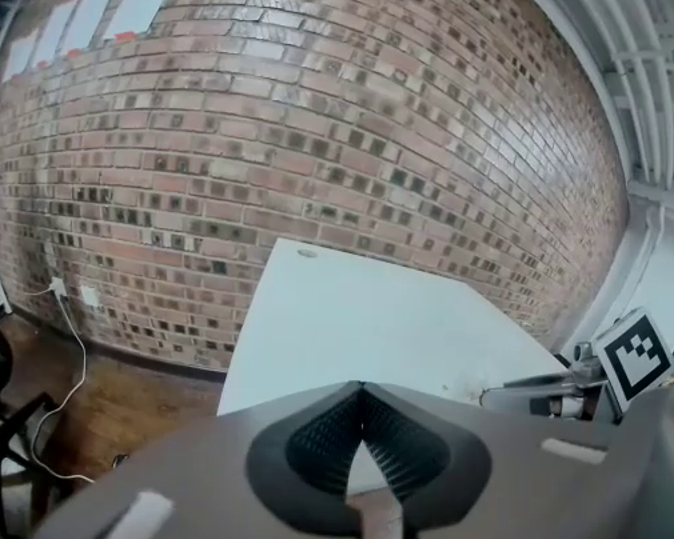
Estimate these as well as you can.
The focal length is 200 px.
the brick wall seen at <331, 115> z-depth (cm):
49.9
which farther the spot at <481, 288> or the spot at <303, 190>:
spot at <481, 288>
range the brick wall seen at <331, 115> to the spot at <318, 210> (cm):
28.0
viewer distance to the spot at <470, 144> (cm):
57.0
line length the spot at <481, 288> to the spot at <366, 231> (cm):
68.6
estimated depth of the spot at <318, 210> (cm):
60.8
greater camera distance (the spot at <330, 170>, the spot at <399, 226>):
spot at <399, 226>
